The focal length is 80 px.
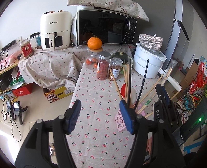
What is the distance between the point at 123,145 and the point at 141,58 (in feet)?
1.524

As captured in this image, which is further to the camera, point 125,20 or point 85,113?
point 125,20

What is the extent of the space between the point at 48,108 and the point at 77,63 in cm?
48.0

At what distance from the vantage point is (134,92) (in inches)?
8.59

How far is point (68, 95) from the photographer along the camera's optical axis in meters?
0.698

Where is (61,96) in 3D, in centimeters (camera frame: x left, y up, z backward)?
(34.7, -13.2, -64.8)

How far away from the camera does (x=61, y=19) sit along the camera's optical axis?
0.348m

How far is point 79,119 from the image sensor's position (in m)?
0.276

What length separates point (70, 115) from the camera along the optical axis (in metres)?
0.077

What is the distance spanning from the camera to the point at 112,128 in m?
0.260

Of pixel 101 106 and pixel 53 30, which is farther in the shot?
pixel 53 30

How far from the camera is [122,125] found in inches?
8.47

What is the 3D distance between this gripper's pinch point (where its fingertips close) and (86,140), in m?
0.198

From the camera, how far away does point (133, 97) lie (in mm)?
214

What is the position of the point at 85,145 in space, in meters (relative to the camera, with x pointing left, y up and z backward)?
(0.050, -0.219, -0.204)

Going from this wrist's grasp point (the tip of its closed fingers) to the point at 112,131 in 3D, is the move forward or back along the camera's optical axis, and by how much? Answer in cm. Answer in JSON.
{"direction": "forward", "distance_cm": 12.0}

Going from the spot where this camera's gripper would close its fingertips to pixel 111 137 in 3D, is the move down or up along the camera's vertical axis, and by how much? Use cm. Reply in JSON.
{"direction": "down", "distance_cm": 16.9}

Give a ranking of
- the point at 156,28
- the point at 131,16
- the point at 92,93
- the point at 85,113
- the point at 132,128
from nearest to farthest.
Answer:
1. the point at 132,128
2. the point at 85,113
3. the point at 92,93
4. the point at 131,16
5. the point at 156,28

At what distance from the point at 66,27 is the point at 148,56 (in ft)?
1.807

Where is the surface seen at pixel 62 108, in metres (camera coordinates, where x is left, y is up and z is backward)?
(0.328, -0.235, -0.609)

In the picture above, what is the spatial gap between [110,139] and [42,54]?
627 mm

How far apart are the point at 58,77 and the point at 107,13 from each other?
57.6cm

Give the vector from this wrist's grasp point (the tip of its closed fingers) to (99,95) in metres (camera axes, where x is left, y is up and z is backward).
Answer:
(0.004, -0.030, -0.234)

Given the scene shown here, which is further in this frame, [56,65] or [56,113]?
[56,113]

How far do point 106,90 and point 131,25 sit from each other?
1.734ft

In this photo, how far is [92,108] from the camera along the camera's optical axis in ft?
1.043

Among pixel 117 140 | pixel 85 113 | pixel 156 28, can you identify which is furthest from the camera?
pixel 156 28
